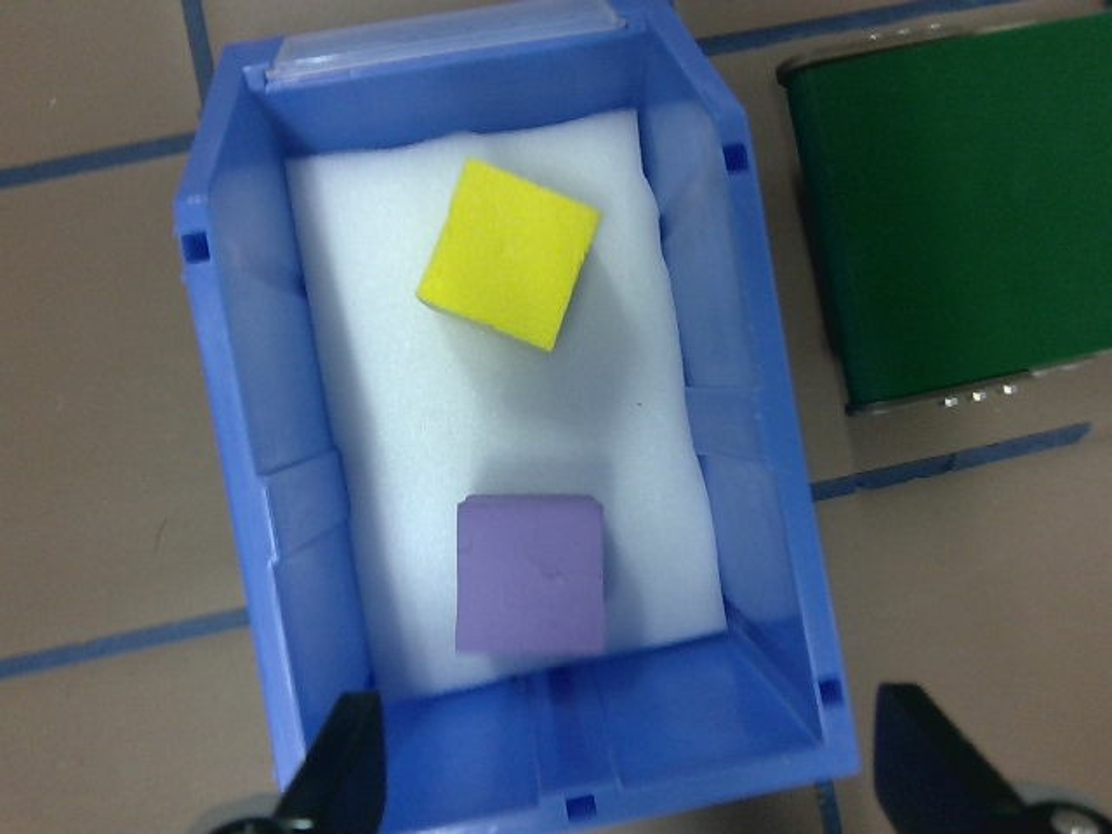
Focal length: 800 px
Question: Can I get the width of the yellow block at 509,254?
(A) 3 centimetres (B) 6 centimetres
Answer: (B) 6 centimetres

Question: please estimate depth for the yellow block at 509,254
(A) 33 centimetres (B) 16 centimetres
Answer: (A) 33 centimetres

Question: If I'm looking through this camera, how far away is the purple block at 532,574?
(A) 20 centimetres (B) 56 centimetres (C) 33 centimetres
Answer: (C) 33 centimetres

